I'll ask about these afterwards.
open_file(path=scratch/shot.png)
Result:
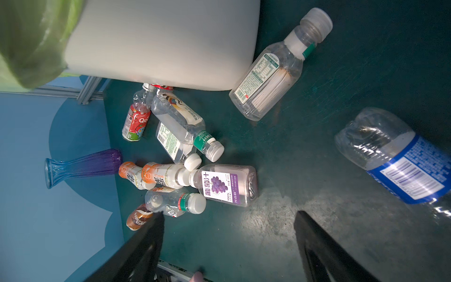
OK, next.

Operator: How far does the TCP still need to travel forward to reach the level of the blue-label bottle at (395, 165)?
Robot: ~0.057 m
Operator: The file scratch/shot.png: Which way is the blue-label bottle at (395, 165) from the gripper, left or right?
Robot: right
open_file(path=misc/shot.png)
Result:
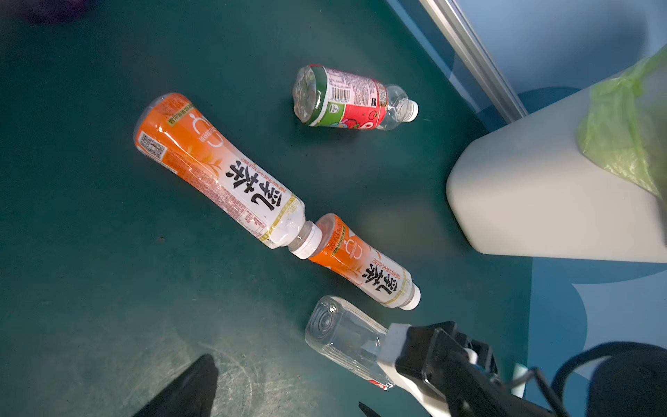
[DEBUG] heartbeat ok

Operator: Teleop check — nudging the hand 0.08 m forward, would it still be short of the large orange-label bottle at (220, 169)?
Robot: yes
